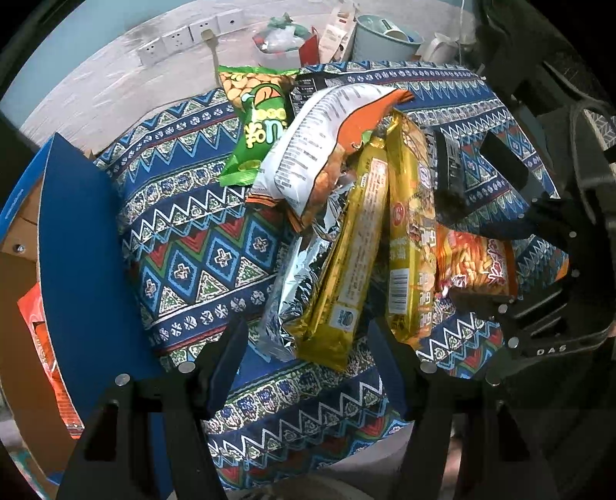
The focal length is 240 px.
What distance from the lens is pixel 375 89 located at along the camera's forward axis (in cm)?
14.3

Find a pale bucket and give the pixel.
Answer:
(385, 39)

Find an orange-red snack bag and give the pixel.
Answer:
(473, 265)

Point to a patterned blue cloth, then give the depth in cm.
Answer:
[192, 250], 18.4 cm

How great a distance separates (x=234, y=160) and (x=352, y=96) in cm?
11.0

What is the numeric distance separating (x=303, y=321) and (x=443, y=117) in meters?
0.34

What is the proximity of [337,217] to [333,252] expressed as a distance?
2.8 centimetres

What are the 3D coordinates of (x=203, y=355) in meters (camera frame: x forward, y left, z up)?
(0.081, 0.040, -0.038)

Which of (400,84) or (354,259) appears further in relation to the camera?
(400,84)

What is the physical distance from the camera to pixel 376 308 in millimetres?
189

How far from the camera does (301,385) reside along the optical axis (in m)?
0.17

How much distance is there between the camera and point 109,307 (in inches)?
5.26

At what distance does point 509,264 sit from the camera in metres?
0.14

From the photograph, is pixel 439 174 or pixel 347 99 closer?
pixel 347 99

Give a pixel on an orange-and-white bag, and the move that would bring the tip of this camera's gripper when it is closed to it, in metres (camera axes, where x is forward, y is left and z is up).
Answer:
[319,150], offset (0.019, -0.009, 0.109)

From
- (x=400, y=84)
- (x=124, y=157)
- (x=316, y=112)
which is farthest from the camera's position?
(x=400, y=84)

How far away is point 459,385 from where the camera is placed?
0.06m

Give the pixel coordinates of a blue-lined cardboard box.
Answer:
[73,269]

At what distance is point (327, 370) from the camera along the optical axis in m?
0.17

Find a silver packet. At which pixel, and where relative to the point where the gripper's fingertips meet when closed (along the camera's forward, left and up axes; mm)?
(296, 289), offset (30, 6, 15)

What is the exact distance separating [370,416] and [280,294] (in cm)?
12.5

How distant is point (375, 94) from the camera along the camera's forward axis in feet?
0.48

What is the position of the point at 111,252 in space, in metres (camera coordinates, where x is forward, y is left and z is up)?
(0.165, 0.181, 0.007)
